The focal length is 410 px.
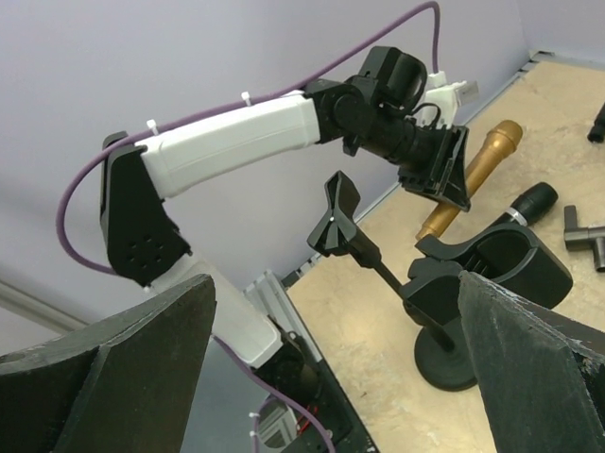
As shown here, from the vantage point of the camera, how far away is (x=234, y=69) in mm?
666

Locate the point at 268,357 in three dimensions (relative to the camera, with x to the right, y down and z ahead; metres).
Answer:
(-0.042, 0.168, 0.530)

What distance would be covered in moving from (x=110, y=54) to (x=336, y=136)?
0.367 m

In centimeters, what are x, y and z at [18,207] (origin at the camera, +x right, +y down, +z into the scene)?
(-42.5, -2.9, 64.9)

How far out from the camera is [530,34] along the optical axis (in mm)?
815

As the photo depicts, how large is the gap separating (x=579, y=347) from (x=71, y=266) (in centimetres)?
78.4

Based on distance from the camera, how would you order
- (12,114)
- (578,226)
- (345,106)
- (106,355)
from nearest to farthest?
(106,355), (345,106), (578,226), (12,114)

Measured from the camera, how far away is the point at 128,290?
777 millimetres

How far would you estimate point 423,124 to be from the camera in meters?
0.564

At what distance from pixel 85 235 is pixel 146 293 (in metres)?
0.156

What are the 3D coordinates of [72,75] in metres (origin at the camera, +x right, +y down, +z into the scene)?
(-0.318, -0.209, 0.596)

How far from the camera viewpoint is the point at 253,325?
1.683 ft

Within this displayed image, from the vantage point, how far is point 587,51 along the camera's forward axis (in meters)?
0.721

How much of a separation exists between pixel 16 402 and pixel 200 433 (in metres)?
0.752

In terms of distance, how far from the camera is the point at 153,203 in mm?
383

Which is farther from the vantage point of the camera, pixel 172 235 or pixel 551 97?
pixel 551 97

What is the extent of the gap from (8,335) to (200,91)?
0.573 metres

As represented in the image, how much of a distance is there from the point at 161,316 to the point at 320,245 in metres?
0.264

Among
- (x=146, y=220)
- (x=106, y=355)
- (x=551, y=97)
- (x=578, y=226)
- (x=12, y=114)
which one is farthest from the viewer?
(x=551, y=97)

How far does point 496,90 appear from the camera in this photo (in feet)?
2.842

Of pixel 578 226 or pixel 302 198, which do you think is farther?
pixel 302 198

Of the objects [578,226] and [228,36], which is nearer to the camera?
[578,226]

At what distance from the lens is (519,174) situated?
0.659 metres
